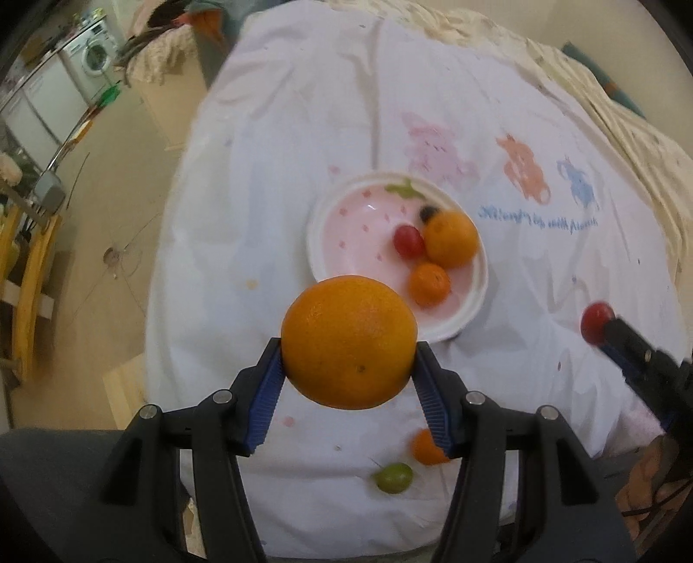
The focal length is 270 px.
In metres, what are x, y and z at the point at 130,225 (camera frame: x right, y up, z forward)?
(-0.859, 0.208, 0.778)

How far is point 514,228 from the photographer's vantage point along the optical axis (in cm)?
30.2

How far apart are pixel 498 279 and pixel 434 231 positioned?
101 mm

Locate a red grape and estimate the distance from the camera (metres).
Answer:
[408, 243], 0.267 metres

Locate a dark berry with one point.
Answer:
(429, 212)

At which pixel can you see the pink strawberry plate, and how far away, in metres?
(342, 217), 0.282 metres

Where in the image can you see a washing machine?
(93, 59)

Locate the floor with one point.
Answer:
[108,208]

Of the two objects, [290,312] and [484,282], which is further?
[484,282]

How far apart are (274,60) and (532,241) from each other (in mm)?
502

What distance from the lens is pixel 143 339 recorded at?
26.22 inches

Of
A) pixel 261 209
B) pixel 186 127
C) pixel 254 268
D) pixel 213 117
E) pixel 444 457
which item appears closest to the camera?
pixel 444 457

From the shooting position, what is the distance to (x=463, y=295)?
265mm

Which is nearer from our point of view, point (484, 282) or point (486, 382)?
point (486, 382)

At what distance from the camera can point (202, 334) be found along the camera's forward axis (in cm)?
20.7

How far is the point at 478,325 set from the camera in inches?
10.16

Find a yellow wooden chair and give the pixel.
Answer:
(30, 282)

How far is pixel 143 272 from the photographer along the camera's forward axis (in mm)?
730

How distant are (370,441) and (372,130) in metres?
0.372

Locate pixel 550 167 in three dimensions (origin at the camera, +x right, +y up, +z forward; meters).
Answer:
(0.371, 0.204, 0.356)

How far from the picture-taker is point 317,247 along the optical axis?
252 mm

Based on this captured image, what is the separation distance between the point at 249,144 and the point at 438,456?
14.93 inches

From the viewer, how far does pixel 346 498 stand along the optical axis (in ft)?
0.575
